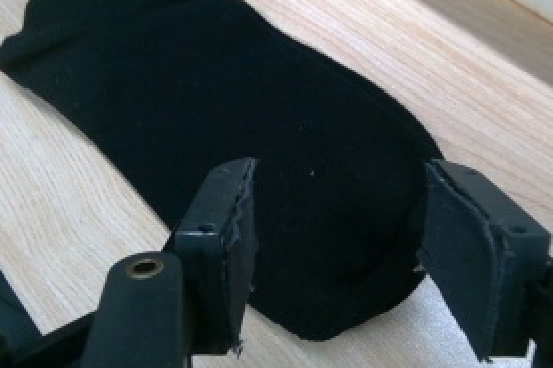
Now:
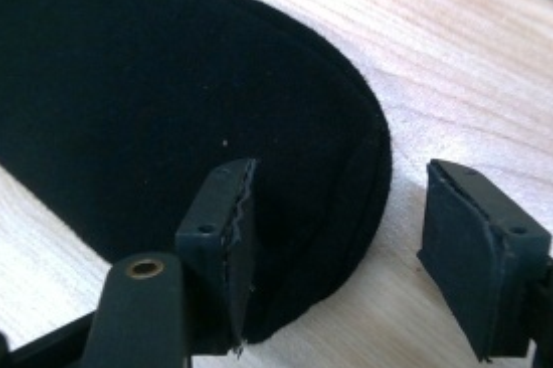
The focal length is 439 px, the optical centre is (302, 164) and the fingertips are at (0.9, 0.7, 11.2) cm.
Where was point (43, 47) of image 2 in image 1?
[168, 75]
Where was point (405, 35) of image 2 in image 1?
[463, 115]
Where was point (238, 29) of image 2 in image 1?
[330, 89]
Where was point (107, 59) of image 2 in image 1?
[220, 93]
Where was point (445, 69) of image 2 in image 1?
[494, 145]
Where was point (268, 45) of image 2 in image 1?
[354, 105]
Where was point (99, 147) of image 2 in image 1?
[201, 161]
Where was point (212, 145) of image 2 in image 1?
[300, 174]
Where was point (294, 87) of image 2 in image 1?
[373, 140]
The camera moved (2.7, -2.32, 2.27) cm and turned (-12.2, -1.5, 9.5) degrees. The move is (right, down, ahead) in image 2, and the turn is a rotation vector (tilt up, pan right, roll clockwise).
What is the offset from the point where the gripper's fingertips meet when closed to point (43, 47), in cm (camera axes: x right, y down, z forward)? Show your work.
Same point in image 1: (168, 75)
Lens distortion: small
With the camera's turn undone = (168, 75) rotated by (12.2, 1.5, -9.5) degrees = (151, -2)
Shift in x = 151 - 43 = 108 px
Pixels from centre = 151 - 302 = -151 px
Depth = (focal length * move right - pixels from centre * move ahead) / shift = (439 * 2.7 - (-151) * 2.27) / 108 = (1185.3 - (-342.77)) / 108 = 1528.07 / 108 = 14.1 cm
Right of the camera = (x - centre x) * depth / focal length = (43 - 302) * 14.1 / 439 = -8.3 cm
Down from the camera = (y - centre y) * depth / focal length = (47 - 164) * 14.1 / 439 = -3.8 cm
From the fingertips = (right, down, depth) - fingertips = (-8.3, -3.8, 14.1) - (0.9, 0.7, 11.2) = (-9.2, -4.5, 2.9) cm
If I closed now, would that point be between the fingertips? no
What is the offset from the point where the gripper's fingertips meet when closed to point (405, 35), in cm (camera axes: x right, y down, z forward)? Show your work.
Same point in image 1: (463, 115)
Lens distortion: small
With the camera's turn undone = (463, 115) rotated by (12.2, 1.5, -9.5) degrees = (466, -13)
Shift in x = 466 - 405 = 61 px
Pixels from centre = 466 - 302 = 164 px
Depth = (focal length * move right - pixels from centre * move ahead) / shift = (439 * 2.7 - 164 * 2.27) / 61 = (1185.3 - 372.28) / 61 = 813.02 / 61 = 13.3 cm
Right of the camera = (x - centre x) * depth / focal length = (405 - 302) * 13.3 / 439 = 3.1 cm
Down from the camera = (y - centre y) * depth / focal length = (35 - 164) * 13.3 / 439 = -3.9 cm
From the fingertips = (right, down, depth) - fingertips = (3.1, -3.9, 13.3) - (0.9, 0.7, 11.2) = (2.2, -4.6, 2.1) cm
If I closed now, would that point be between the fingertips? no
